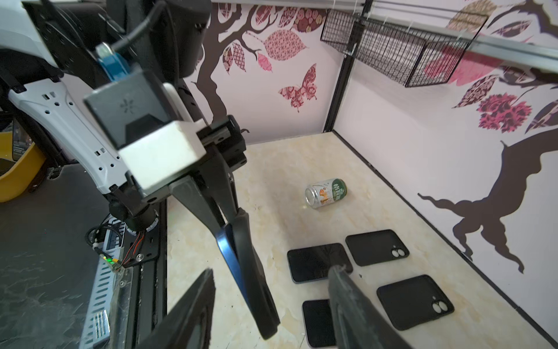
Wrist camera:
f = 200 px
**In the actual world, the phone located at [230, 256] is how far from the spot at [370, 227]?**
Around 0.536 m, point to point.

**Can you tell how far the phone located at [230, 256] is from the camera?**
Around 0.125 m.

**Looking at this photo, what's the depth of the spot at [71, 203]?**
That's 0.519 m.

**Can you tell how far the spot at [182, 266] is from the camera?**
About 0.434 m.

